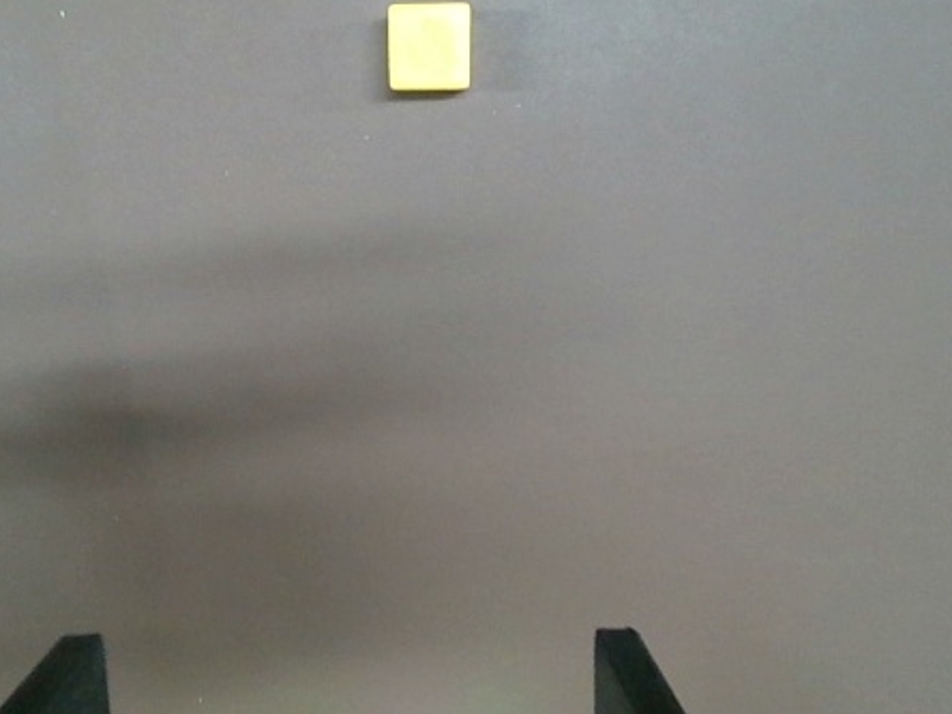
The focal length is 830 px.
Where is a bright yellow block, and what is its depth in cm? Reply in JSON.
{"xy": [427, 33], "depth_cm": 50.6}
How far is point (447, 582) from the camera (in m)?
0.66
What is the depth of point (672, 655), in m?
0.67
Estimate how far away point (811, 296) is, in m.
0.58
